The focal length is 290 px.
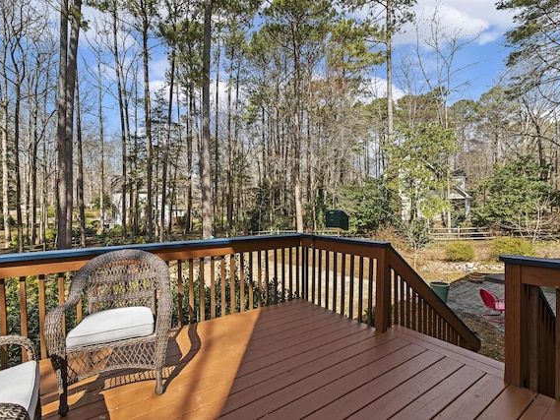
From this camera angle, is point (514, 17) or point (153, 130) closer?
point (514, 17)

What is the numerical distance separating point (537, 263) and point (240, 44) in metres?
15.1

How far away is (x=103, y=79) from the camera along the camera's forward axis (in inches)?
502

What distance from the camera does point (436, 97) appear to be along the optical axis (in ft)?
47.3

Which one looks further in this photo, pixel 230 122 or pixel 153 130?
pixel 230 122

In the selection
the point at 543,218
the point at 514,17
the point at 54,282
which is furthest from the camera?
the point at 543,218

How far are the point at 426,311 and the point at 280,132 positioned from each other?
48.5 ft

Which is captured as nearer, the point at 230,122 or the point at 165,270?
the point at 165,270

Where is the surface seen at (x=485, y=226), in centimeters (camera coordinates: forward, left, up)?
(1356, -934, -76)

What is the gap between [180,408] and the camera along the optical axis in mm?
1668

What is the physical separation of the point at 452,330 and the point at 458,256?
8143 mm

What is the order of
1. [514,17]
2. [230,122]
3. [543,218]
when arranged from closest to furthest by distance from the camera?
1. [514,17]
2. [543,218]
3. [230,122]

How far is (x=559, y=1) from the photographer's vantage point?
904 cm

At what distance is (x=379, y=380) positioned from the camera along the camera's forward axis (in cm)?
196

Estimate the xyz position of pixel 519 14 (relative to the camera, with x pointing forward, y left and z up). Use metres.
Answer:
(9.92, -7.91, 6.50)

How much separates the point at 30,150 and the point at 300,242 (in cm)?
1260

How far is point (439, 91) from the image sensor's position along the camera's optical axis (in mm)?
14083

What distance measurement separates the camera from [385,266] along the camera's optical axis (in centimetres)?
261

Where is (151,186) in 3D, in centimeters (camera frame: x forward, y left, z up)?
(1131, 515, 95)

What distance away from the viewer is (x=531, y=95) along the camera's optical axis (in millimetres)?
12109

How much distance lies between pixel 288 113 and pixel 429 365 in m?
14.2

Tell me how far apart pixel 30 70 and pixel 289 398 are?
565 inches

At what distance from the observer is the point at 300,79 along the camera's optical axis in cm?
1306
